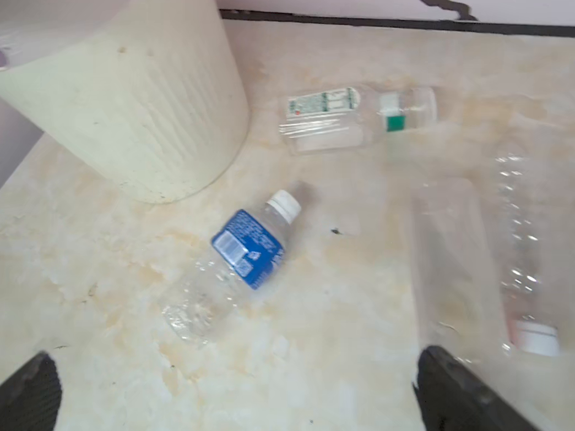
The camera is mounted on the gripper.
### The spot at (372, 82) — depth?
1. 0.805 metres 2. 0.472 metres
2

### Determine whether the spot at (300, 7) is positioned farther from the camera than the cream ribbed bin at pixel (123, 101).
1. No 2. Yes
2

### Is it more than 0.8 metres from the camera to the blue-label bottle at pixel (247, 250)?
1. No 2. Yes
1

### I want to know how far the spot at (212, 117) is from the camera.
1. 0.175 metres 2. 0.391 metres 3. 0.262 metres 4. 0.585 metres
2

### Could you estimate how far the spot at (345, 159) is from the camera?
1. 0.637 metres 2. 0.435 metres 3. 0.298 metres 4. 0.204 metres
2

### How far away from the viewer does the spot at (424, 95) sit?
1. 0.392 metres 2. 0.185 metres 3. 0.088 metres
1

